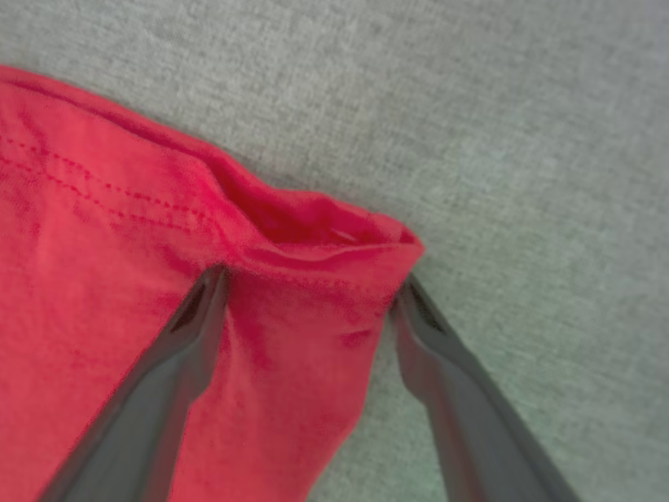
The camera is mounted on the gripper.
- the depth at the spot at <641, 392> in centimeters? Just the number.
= 10.8
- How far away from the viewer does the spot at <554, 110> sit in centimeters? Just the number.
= 9.7
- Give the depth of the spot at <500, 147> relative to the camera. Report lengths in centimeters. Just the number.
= 9.9
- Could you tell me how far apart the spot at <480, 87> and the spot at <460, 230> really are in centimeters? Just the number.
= 3.4
